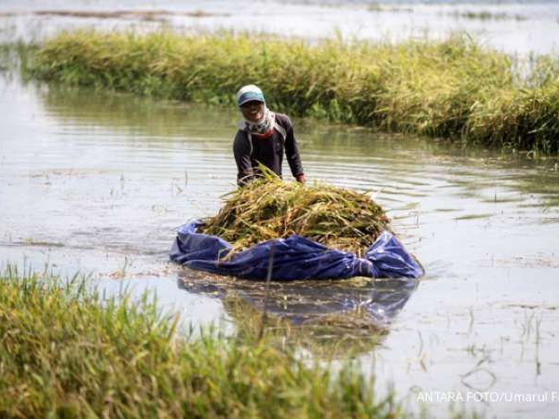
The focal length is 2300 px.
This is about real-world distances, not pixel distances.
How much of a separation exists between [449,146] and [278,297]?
46.6 ft

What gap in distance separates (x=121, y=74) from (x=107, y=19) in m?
31.2

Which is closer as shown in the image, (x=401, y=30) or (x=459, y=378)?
(x=459, y=378)

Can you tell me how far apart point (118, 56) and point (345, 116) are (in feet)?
34.3

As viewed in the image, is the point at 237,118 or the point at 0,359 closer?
the point at 0,359

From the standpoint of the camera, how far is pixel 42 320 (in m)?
11.7

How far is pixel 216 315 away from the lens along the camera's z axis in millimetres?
14447

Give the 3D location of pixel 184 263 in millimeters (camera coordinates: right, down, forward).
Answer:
(-708, 404, 17097)

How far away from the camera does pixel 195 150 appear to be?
29036 mm

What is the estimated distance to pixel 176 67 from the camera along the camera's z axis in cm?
4032

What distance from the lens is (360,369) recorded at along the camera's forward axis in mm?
9631

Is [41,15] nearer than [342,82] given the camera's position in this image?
No

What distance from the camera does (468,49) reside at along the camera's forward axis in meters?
36.9

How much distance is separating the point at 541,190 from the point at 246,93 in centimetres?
704

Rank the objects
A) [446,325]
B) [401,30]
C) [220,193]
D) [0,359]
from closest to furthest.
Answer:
1. [0,359]
2. [446,325]
3. [220,193]
4. [401,30]

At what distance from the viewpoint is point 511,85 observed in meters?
31.6

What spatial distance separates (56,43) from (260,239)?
29.9 meters

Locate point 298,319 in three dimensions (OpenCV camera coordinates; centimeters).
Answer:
(12, 68, 1411)

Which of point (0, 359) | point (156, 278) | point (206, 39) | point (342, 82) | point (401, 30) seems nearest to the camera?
point (0, 359)

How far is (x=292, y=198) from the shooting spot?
16.5 m

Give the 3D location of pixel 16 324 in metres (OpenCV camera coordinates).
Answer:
(-1.34, 0.59, 11.73)

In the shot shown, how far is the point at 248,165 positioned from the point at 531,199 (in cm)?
562

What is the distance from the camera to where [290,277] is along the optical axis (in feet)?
52.1
